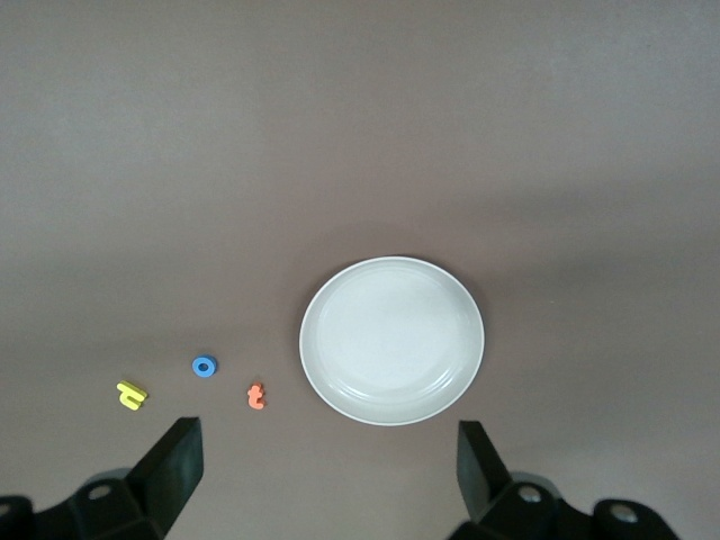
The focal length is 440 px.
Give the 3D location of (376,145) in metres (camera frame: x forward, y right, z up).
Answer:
(0.433, 0.013, 0.125)

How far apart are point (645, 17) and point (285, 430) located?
571 millimetres

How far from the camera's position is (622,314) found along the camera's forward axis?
48.6 cm

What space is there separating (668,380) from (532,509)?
52.9cm

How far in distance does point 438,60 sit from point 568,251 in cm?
23.9

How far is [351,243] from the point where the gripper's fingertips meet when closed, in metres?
0.310

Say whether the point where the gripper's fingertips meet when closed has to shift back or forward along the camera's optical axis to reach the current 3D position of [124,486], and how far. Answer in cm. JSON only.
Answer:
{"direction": "back", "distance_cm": 5.6}

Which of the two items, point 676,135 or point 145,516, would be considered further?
point 676,135

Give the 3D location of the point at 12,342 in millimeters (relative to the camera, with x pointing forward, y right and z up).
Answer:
(488, -396, -80)

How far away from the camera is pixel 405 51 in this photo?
0.409 metres

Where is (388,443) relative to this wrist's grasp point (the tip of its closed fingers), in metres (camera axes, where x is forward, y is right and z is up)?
(0.366, 0.042, -0.150)

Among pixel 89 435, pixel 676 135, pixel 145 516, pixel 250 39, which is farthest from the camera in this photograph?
pixel 89 435

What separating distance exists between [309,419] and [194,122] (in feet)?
1.153

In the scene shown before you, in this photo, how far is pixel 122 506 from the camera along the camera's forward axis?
102 mm

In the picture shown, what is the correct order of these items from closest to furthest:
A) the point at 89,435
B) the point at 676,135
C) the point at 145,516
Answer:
1. the point at 145,516
2. the point at 676,135
3. the point at 89,435

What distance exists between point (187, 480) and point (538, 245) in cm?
41.7

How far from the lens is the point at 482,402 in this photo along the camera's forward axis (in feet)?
1.691

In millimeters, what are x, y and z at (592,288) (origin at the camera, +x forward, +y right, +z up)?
(477, 253, -19)

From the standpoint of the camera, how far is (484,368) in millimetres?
503

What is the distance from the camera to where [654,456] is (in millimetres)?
539

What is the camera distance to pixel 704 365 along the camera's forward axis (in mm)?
505

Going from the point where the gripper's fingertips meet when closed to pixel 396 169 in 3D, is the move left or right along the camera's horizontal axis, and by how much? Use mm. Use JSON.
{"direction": "right", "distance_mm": 45}

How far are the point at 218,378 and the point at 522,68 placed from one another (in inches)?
18.13

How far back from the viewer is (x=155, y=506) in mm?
116

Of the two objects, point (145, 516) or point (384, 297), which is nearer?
point (145, 516)

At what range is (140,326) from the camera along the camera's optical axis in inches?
19.05

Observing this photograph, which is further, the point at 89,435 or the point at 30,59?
the point at 89,435
